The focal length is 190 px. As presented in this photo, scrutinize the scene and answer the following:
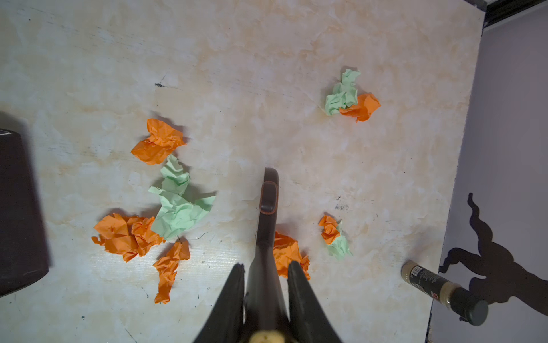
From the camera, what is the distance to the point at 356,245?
0.345 m

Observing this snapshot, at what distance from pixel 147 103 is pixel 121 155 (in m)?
0.071

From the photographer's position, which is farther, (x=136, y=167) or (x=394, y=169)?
(x=394, y=169)

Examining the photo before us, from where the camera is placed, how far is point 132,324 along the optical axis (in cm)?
26.2

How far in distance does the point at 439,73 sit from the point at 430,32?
72mm

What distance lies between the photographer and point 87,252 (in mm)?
244

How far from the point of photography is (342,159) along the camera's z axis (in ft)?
1.074

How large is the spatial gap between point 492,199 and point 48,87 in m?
0.753

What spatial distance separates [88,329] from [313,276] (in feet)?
1.050

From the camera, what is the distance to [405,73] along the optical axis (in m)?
0.350

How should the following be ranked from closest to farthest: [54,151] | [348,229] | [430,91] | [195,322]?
[54,151] < [195,322] < [348,229] < [430,91]

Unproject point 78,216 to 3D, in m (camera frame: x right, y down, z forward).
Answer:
(-0.233, 0.063, 0.238)

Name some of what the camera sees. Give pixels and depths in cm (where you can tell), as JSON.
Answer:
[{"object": "bench", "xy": [237, 59], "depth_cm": 27.4}, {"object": "small dark-capped bottle", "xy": [445, 292], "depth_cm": 30.5}, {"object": "dustpan", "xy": [18, 207]}]

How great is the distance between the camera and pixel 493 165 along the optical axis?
40.0 cm

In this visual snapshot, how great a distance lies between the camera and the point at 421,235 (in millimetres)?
382

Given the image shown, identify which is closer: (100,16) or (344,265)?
(100,16)

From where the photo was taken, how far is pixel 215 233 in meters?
0.282

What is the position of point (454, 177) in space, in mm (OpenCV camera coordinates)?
(387, 28, 395)
